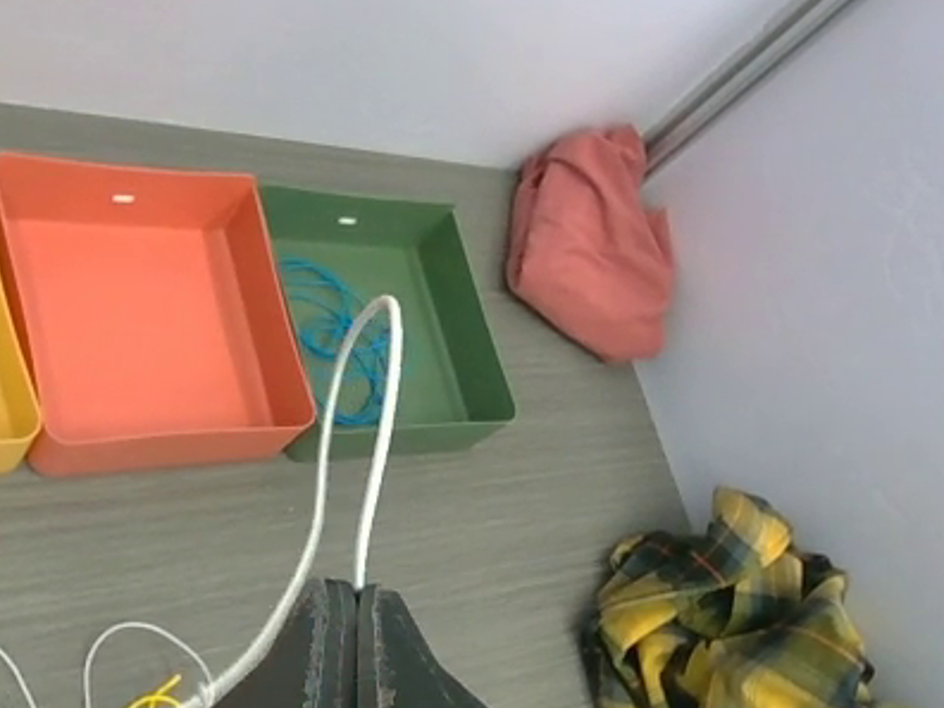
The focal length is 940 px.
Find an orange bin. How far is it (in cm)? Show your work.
Position in the image: (141, 272)
Endpoints: (131, 167), (176, 464)
Size in pixels = √((176 − 131)² + (464 − 167)²) = 300 px
True size ≈ 20.7 cm
Depth = focal length × true size ÷ size in pixels = 940 × 20.7 ÷ 300 = 64.9 cm
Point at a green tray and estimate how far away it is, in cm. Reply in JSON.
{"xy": [396, 249], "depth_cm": 81.3}
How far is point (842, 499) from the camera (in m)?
0.810
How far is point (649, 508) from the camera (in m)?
0.862
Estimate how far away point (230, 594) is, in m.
0.624
